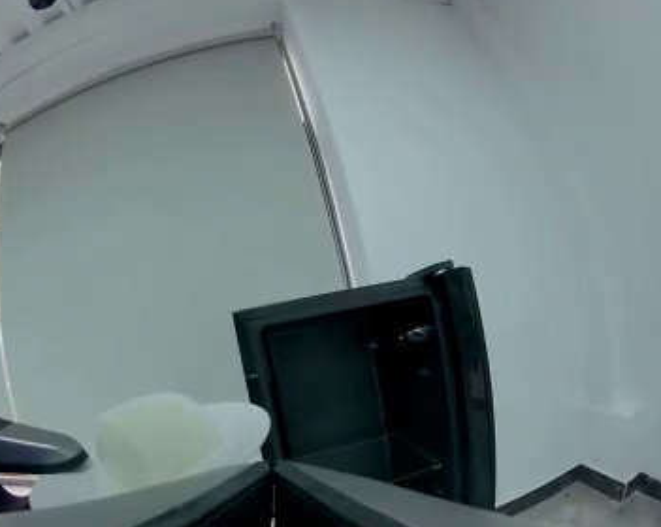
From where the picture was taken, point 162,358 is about ninety-three centimetres away.
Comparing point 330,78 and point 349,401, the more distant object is point 330,78.
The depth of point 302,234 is one hundred fifteen centimetres.
